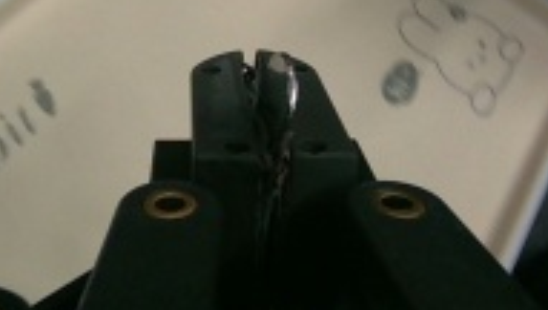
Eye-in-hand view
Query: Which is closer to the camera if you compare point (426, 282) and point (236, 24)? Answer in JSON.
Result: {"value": "point (426, 282)"}
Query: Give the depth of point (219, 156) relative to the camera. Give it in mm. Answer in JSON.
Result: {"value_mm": 84}
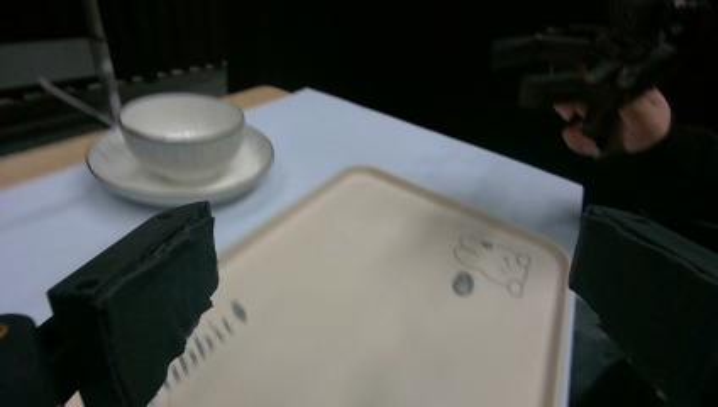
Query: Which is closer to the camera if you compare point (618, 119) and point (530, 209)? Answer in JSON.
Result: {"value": "point (618, 119)"}
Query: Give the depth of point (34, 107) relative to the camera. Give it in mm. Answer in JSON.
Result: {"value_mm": 1689}
